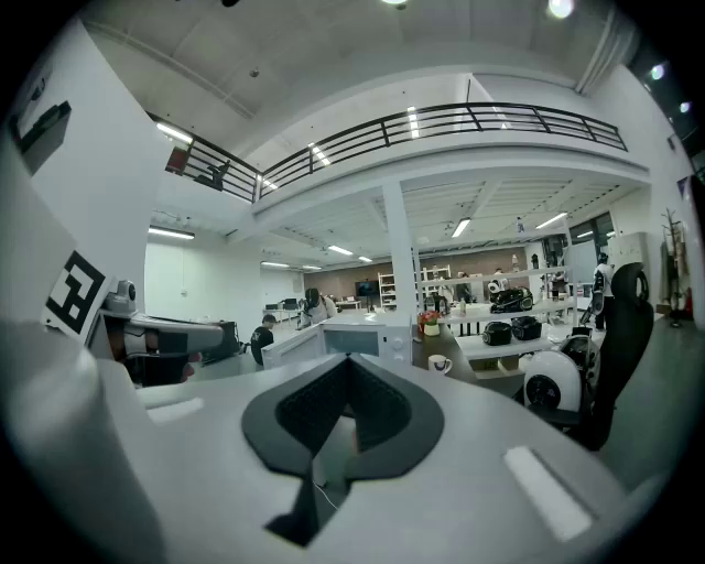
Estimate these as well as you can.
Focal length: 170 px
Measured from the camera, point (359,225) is 143 inches away.
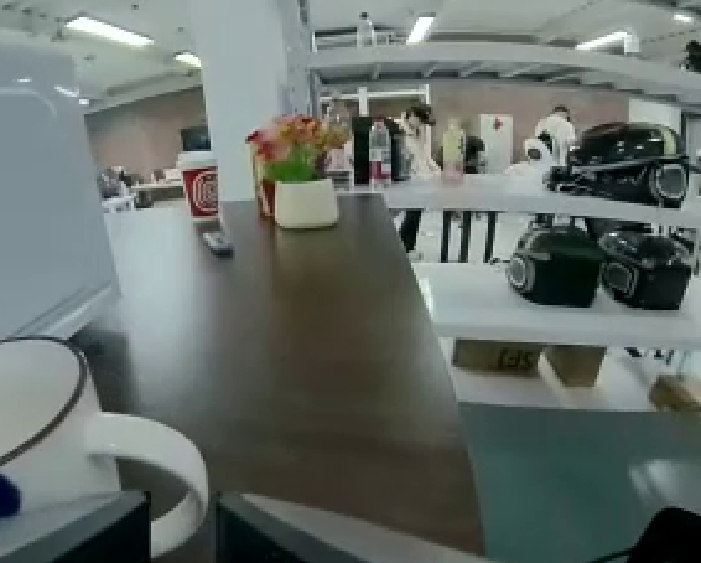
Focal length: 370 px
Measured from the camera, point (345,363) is 10 inches away.
